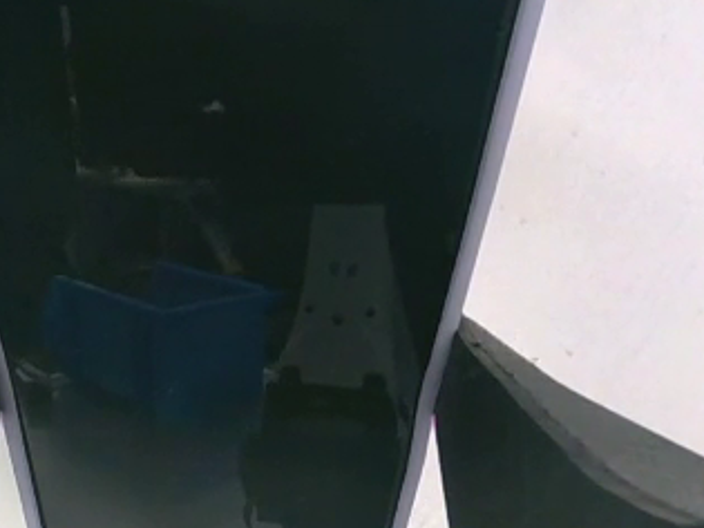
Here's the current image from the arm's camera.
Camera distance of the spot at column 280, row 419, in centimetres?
Estimated at 14.7 centimetres.
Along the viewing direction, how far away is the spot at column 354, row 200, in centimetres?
11.8 centimetres, roughly.
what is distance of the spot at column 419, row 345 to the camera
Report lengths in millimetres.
138 millimetres, roughly.
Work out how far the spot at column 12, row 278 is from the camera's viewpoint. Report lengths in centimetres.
The spot at column 12, row 278 sits about 12.3 centimetres away.
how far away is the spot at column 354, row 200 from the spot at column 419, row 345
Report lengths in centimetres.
Roughly 3.1 centimetres in a straight line.
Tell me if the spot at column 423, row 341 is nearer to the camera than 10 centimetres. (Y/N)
N.
